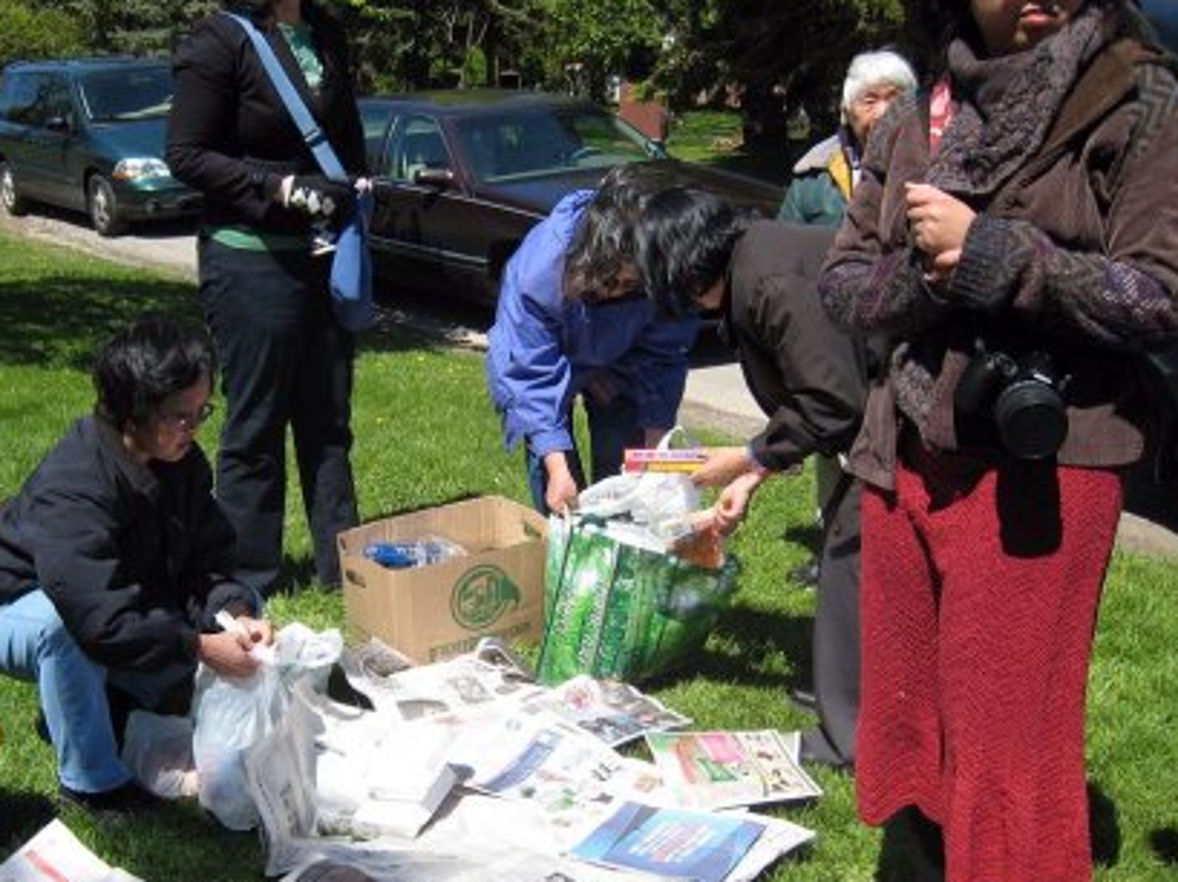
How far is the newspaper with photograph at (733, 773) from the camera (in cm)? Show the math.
Edge pixels: (646, 739), (821, 795)
Real span ≈ 42.0 cm
Span in pixels = sqrt((821 - 646)^2 + (795 - 739)^2) = 184 px
Focal length ≈ 1510 px
Distance = focal length * real span / span in pixels = 1510 * 42.0 / 184 = 344.7 cm
